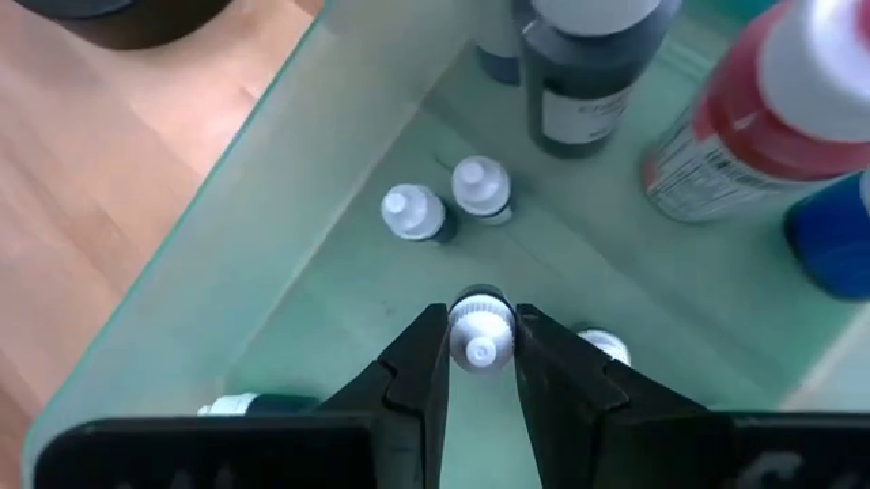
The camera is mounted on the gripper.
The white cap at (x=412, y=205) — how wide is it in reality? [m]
0.021 meters
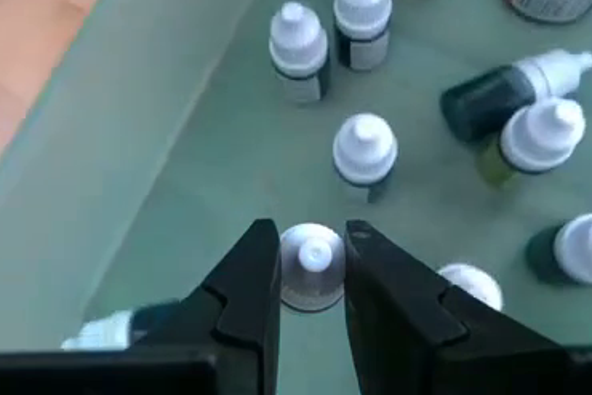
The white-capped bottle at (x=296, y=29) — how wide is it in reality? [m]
0.017 meters
